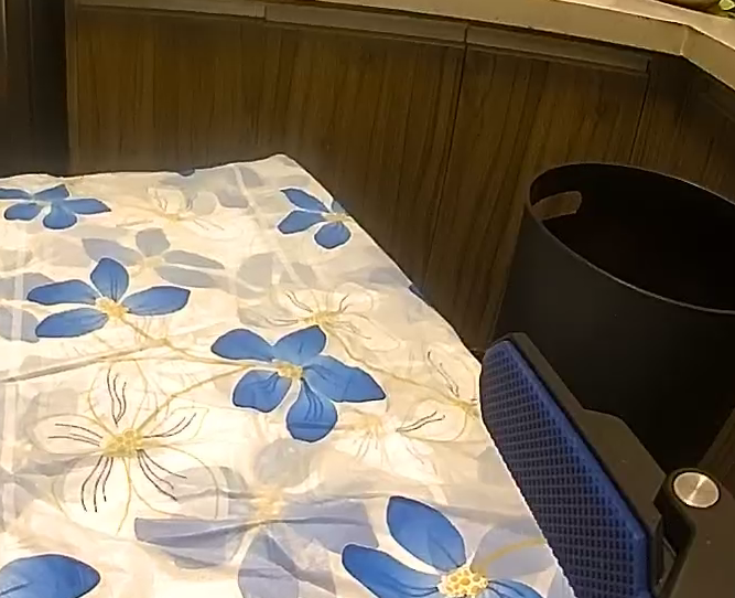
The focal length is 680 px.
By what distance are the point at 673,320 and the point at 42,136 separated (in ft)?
3.13

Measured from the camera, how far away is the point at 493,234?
1.09 metres

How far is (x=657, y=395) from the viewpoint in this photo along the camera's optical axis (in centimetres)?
41.1

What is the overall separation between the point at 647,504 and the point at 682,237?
548mm

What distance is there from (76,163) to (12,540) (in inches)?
36.18

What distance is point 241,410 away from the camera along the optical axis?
35.6cm

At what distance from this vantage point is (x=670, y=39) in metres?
0.89

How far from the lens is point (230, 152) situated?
1027 millimetres

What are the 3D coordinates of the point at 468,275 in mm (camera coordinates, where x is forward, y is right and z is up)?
(1138, 170, 36)

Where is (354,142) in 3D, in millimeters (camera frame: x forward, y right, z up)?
(1014, -18, 234)

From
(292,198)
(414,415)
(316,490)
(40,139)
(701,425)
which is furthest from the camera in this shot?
(40,139)

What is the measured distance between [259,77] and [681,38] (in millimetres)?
646

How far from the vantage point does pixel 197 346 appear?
15.31 inches

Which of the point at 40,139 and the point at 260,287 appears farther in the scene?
the point at 40,139

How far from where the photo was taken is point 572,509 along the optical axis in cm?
9.3

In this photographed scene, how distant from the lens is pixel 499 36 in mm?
923

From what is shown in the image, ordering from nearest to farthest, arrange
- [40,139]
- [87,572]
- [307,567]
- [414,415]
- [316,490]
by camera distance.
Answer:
[87,572]
[307,567]
[316,490]
[414,415]
[40,139]

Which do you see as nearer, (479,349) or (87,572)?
(87,572)

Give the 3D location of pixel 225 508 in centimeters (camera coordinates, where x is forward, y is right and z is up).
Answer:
(30.3, -6.1, -9.9)

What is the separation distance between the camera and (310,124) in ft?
3.27

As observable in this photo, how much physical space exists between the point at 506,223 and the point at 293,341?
725 mm

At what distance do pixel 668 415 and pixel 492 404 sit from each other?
354 mm

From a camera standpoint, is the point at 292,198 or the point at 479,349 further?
the point at 479,349
